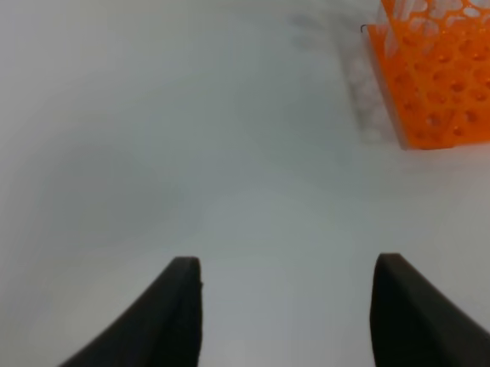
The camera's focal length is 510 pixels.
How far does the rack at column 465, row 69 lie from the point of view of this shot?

about 15.1 inches

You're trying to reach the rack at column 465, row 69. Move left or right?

right

